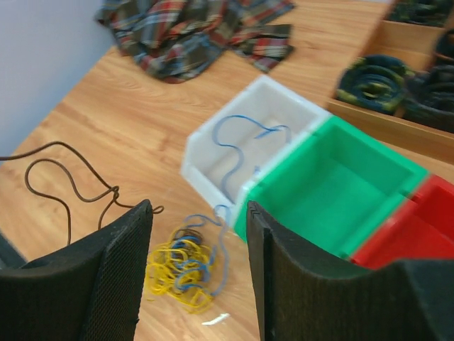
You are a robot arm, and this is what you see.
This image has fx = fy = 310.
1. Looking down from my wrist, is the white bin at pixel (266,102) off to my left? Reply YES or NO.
NO.
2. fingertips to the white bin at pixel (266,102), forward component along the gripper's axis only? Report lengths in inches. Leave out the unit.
11.5
